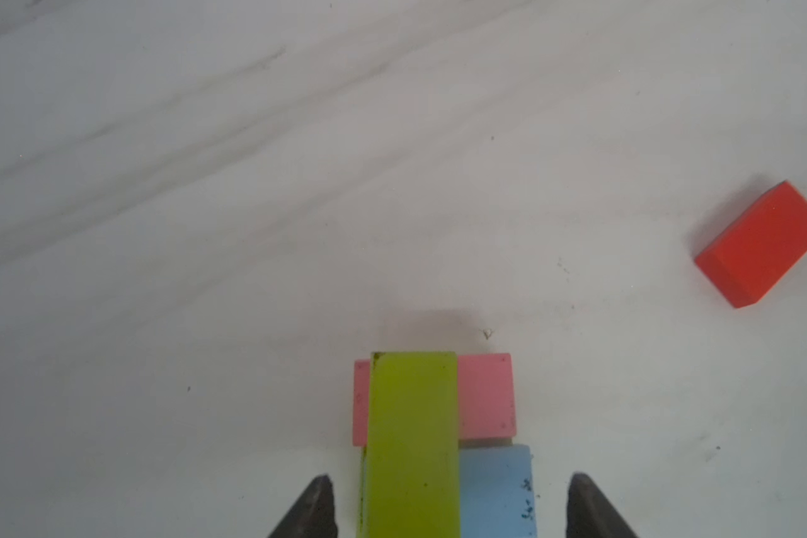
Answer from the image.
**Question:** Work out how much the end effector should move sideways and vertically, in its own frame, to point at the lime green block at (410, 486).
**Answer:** The sideways and vertical offset from the gripper's axis to the lime green block at (410, 486) is 0.5 in to the left and 1.4 in down.

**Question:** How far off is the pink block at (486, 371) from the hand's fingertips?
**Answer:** Roughly 2.8 in.

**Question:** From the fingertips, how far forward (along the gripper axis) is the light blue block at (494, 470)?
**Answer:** The light blue block at (494, 470) is 1.7 in ahead.

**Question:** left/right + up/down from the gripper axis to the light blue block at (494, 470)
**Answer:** Aligning the claw with the light blue block at (494, 470) in the gripper frame takes 0.6 in to the right and 1.8 in down.

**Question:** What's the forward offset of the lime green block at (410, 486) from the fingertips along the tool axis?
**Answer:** Roughly 1.2 in.

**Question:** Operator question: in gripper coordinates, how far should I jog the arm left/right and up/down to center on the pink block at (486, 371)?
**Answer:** The in-plane displacement from the gripper axis to the pink block at (486, 371) amounts to 0.6 in to the right and 0.8 in down.

